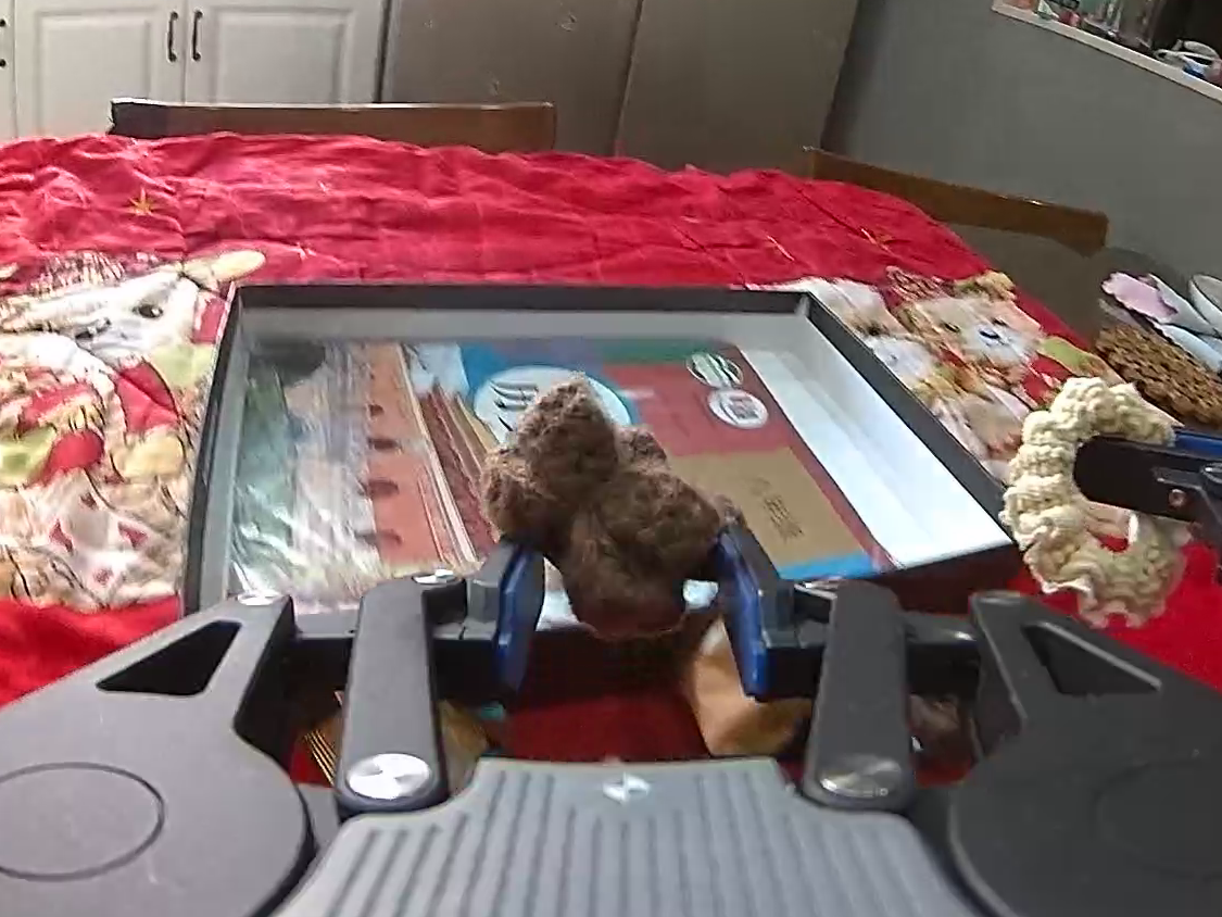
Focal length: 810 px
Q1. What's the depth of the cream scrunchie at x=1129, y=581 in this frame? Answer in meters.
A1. 0.181 meters

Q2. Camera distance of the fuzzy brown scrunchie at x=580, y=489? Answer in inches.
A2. 5.3 inches

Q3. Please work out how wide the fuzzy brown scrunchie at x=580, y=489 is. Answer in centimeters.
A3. 2.7 centimeters

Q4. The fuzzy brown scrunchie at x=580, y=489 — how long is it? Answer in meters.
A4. 0.041 meters

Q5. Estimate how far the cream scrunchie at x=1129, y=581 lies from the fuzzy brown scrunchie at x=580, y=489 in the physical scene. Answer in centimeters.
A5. 15.5 centimeters

